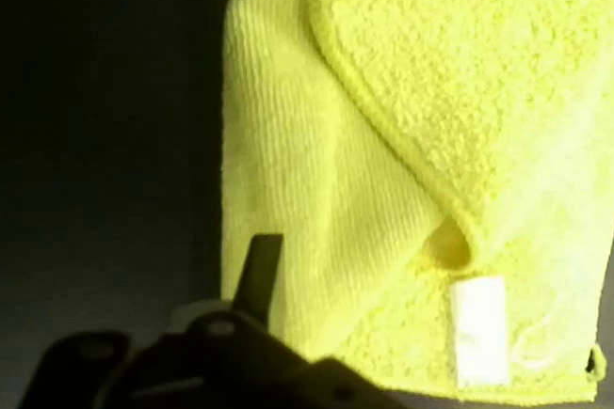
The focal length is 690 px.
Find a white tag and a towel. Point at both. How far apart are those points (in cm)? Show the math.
White tag: at (478, 332), depth ≈ 22.7 cm
Towel: at (471, 64), depth ≈ 21.1 cm
Difference in the image plane ≈ 8.6 cm
Depth difference = 22.7 − 21.1 = 1.6 cm
Straight-line distance = √(difference in the image plane² + depth difference²) = √(8.6² + 1.6²) = 8.7 cm
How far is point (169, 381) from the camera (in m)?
0.11
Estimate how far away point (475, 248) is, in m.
0.21
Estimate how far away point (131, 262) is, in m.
0.22
